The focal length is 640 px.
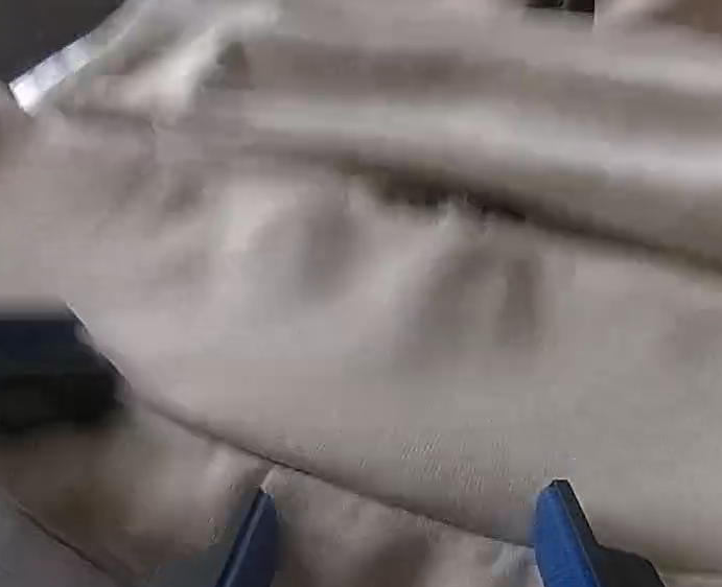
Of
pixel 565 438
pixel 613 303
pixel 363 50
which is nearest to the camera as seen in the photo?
pixel 565 438

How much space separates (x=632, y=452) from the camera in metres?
0.132

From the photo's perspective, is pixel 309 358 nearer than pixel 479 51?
Yes

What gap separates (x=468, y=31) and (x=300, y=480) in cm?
23.0

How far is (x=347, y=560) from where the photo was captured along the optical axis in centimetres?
12.1

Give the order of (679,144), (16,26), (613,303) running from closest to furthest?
(613,303) < (679,144) < (16,26)

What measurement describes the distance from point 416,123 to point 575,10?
0.575 ft

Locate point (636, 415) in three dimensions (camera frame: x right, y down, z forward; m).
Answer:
(0.064, 0.028, 0.138)

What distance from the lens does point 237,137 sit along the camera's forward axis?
228 millimetres

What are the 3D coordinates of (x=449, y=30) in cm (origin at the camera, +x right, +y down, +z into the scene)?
(4.0, -12.5, 28.6)

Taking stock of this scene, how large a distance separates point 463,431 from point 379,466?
0.067ft

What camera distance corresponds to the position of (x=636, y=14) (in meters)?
0.305

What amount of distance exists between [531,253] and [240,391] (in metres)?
0.086

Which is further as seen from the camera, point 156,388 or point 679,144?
point 679,144

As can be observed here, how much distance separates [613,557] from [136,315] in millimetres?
138

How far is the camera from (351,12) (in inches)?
12.10

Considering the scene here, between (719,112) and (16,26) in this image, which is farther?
(16,26)

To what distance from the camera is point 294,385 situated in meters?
0.150

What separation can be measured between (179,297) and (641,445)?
12.7cm

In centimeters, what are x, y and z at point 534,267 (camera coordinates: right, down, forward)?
(4.7, -0.7, 17.0)

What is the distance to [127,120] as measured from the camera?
0.251 meters

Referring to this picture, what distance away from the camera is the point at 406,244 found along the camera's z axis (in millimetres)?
176

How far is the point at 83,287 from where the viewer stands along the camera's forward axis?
0.613 ft
